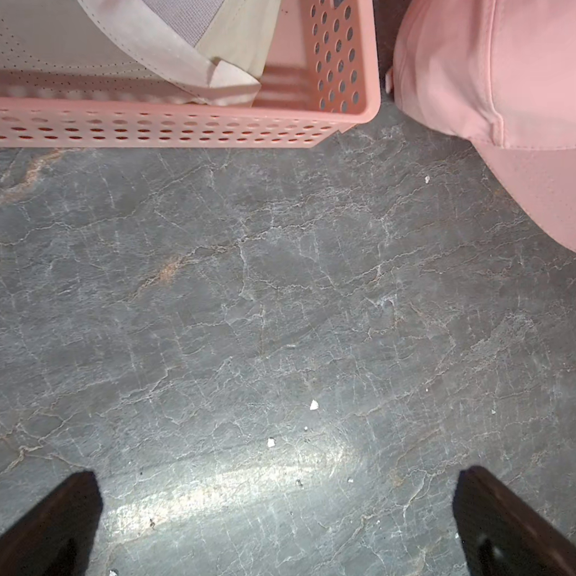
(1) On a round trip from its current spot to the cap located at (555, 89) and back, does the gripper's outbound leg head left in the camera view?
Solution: No
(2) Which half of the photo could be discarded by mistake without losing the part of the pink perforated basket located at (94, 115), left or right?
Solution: Right
